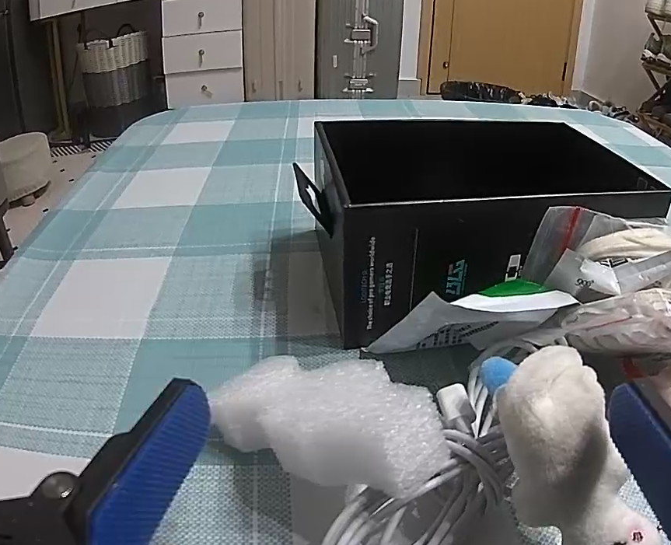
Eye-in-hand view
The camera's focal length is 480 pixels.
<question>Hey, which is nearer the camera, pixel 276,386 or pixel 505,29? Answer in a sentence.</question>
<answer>Pixel 276,386 is nearer the lens.</answer>
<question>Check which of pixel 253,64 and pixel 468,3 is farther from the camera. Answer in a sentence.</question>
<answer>Pixel 468,3 lies farther out.</answer>
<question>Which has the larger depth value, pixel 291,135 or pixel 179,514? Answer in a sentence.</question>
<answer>Pixel 291,135 is farther.</answer>
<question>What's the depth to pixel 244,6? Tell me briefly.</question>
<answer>Around 1.66 metres.</answer>
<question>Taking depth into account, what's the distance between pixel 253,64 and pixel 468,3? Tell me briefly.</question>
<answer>Estimated: 1.19 metres.</answer>
